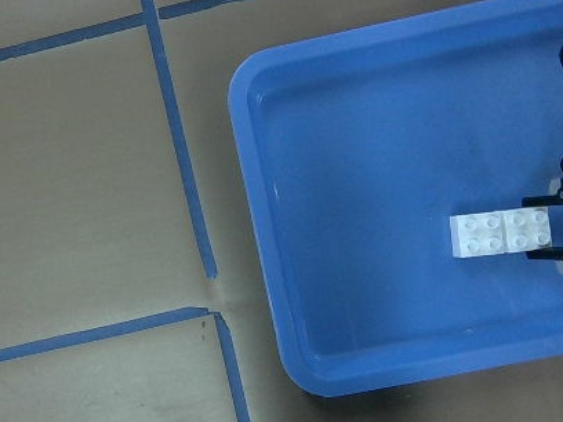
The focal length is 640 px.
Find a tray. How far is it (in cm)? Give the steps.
Location: (255, 177)
Opposite edges: (429, 13), (501, 366)
Span in pixels = √((501 - 429)² + (366 - 13)²) = 360 px
Actual span ≈ 26.9 cm
Distance from the camera = focal length · actual span / span in pixels = 640 · 26.9 / 360 = 47.8 cm
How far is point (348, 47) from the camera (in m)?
0.480
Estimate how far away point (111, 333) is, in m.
0.521
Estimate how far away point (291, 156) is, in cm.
51.0
